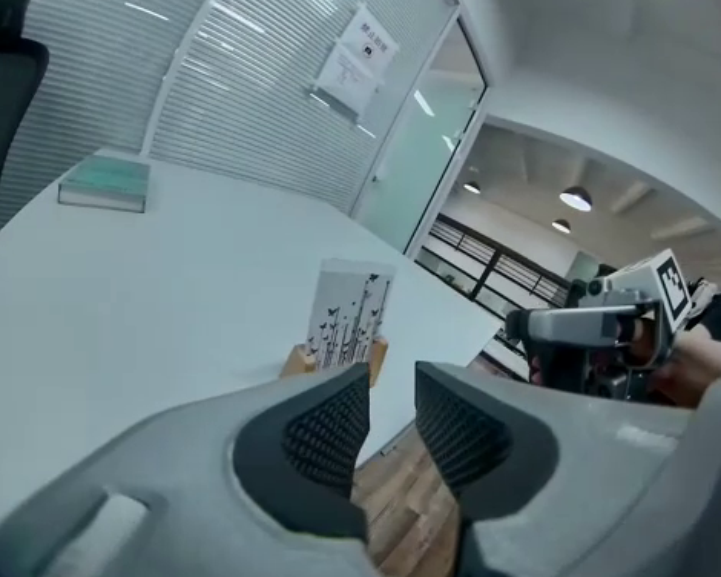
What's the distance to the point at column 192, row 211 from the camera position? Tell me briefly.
Depth: 45.8 centimetres.
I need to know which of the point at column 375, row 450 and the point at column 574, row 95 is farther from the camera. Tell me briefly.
My answer is the point at column 574, row 95.
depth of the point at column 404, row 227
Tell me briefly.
197.4 centimetres.
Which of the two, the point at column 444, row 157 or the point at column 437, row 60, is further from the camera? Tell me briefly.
Farther: the point at column 444, row 157
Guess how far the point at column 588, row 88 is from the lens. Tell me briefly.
It's 94.9 centimetres away.
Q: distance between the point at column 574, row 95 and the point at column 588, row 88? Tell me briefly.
About 17.5 centimetres, straight-line.
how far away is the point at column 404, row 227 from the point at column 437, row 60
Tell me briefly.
Estimated: 136.0 centimetres.
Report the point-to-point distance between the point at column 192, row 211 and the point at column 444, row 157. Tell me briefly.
Straight line: 194.7 centimetres.
